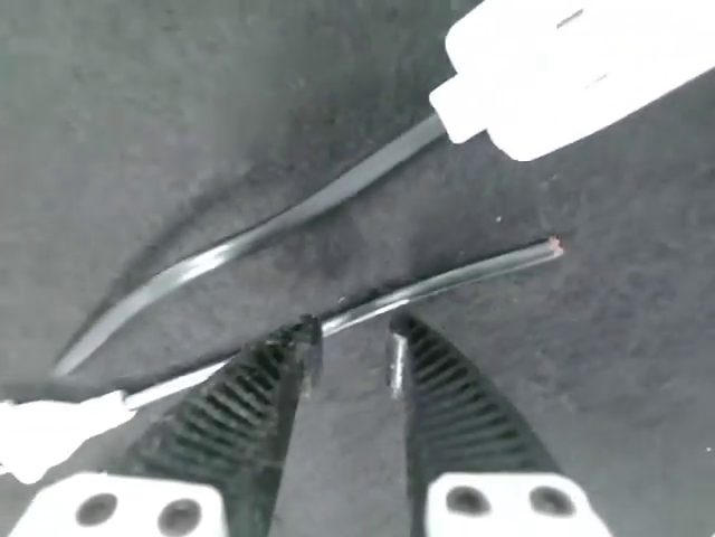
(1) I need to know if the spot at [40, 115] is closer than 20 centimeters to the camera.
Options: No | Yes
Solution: Yes
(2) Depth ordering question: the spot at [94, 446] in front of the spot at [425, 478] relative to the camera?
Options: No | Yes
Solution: No
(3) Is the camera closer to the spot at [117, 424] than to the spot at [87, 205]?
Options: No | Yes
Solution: No
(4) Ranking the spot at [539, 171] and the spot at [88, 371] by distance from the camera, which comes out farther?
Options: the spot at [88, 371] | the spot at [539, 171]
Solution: the spot at [88, 371]
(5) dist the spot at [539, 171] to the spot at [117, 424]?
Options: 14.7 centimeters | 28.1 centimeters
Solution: 14.7 centimeters
